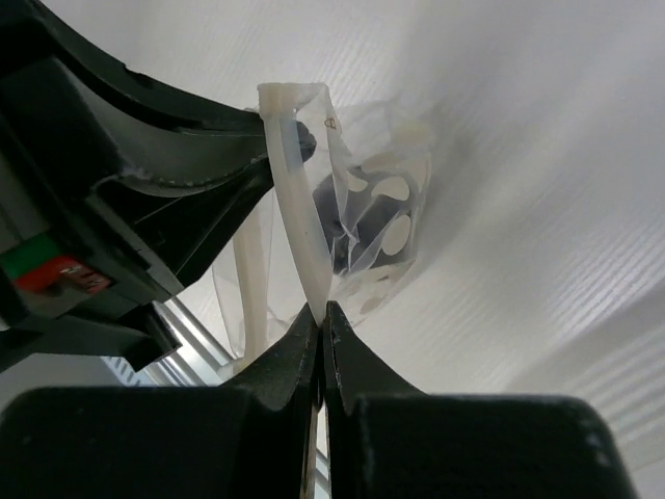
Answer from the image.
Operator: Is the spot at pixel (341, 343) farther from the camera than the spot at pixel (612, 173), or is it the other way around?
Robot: the spot at pixel (612, 173)
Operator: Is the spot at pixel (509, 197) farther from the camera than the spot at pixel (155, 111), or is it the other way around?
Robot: the spot at pixel (509, 197)
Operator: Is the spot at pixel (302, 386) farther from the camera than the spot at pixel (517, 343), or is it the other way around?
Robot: the spot at pixel (517, 343)
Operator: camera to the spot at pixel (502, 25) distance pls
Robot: roughly 21.2 cm
